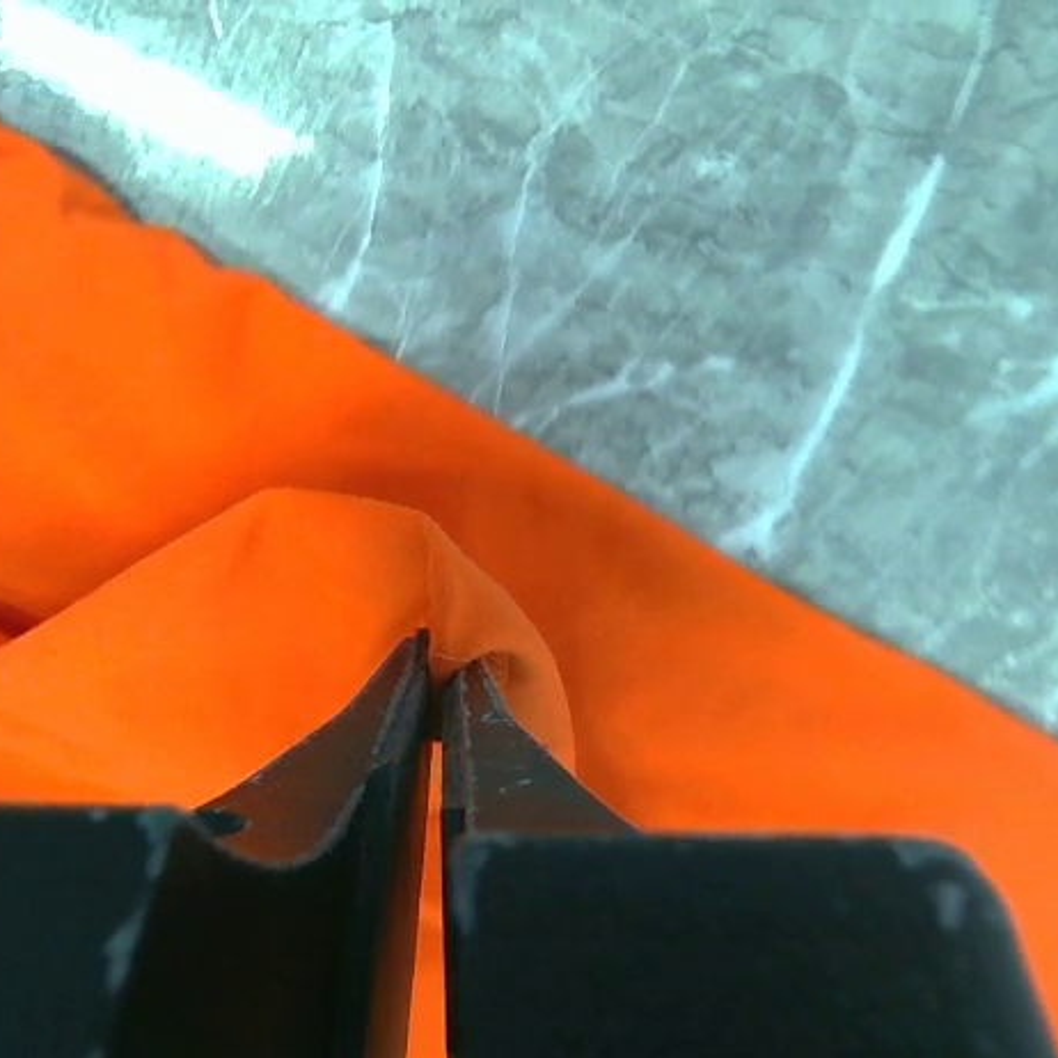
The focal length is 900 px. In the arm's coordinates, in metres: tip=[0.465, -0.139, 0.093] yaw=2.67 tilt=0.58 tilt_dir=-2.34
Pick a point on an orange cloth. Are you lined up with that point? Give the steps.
Orange cloth: at (104, 516)
Going straight down, the gripper lands at: (407, 565)
Error right in the image ≈ -0.067 m
Error up in the image ≈ 0.006 m
Image right, in the arm's axes = (cos(yaw), sin(yaw)) = (cos(2.67), sin(2.67)) = (-0.891, 0.454)
Image up, in the arm's axes = (-sin(yaw), cos(yaw)) = (-0.454, -0.891)
Move = error right * image right + error up * image up = -0.067 * (-0.891, 0.454) + 0.006 * (-0.454, -0.891) = (0.057, -0.036) m
Goal = tip + move = (0.465, -0.139) + (0.057, -0.036) = (0.522, -0.175) m
Distance to move = sqrt(0.057^2 + (-0.036)^2) = 0.067 m
Lined up (within 0.02 m)? 0.067 >= 0.02, so no
